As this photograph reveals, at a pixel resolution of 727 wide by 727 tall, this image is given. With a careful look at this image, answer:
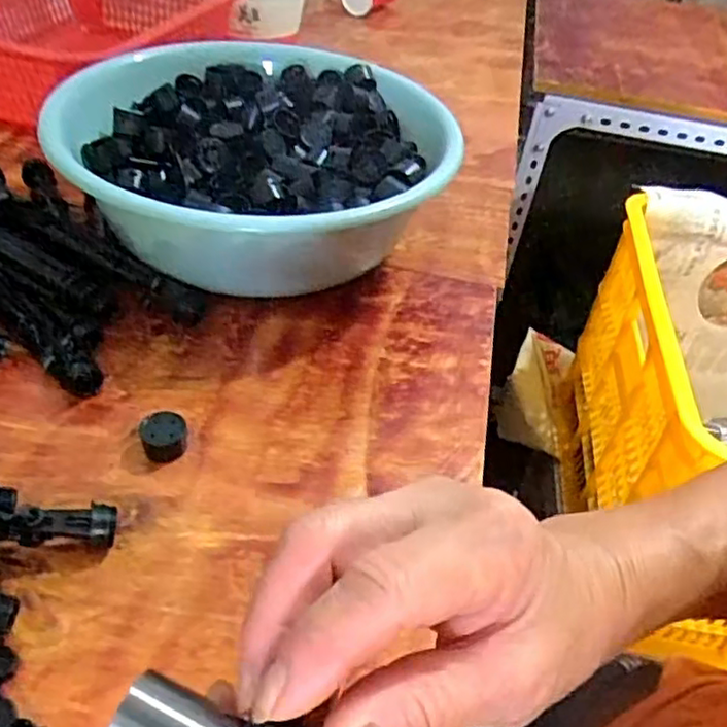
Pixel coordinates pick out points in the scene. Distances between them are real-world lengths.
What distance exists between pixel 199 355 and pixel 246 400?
0.174 feet

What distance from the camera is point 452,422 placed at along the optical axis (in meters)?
0.435

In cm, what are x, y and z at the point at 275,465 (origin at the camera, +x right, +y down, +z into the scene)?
(-5.1, 6.0, 40.3)

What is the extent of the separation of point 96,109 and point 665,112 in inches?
27.81

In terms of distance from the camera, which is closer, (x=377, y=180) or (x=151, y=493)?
(x=151, y=493)

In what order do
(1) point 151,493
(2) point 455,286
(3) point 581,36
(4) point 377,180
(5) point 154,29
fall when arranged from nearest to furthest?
(1) point 151,493, (4) point 377,180, (2) point 455,286, (5) point 154,29, (3) point 581,36

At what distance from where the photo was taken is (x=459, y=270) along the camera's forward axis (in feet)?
1.854

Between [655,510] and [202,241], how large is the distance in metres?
0.302

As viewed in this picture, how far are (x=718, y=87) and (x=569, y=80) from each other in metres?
0.215

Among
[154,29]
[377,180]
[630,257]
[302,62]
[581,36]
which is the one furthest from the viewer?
[581,36]

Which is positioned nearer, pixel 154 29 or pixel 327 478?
pixel 327 478

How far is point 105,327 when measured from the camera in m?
0.465

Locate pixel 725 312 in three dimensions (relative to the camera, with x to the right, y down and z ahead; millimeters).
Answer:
(457, -64, 872)

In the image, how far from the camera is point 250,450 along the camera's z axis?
0.410 metres

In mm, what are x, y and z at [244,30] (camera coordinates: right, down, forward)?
(-151, -423, 878)

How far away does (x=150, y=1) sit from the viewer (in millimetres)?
860

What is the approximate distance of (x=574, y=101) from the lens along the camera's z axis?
0.903 metres

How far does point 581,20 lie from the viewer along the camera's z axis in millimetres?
1091

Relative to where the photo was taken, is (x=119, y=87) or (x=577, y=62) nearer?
(x=119, y=87)

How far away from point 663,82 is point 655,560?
89.6 centimetres

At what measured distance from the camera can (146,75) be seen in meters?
0.580

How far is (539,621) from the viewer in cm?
19.9

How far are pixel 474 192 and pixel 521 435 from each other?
1.230ft
